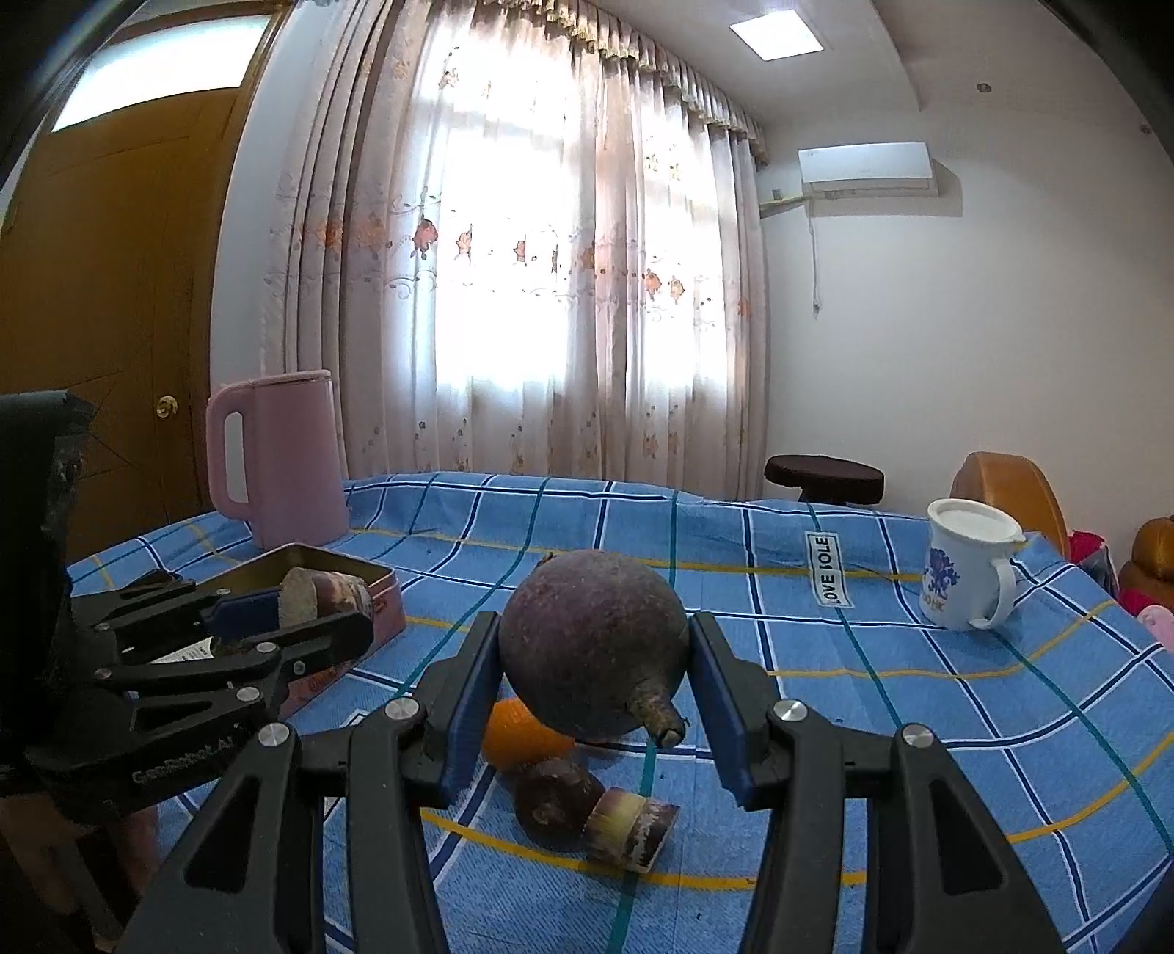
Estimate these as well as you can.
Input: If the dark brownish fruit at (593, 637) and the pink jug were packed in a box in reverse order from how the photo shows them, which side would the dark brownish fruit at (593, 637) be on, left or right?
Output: Left
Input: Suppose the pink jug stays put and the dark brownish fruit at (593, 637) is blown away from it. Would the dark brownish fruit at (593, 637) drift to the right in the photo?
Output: Yes
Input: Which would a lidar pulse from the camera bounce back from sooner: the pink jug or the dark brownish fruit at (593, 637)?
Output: The dark brownish fruit
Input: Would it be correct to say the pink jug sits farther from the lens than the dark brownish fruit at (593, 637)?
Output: Yes
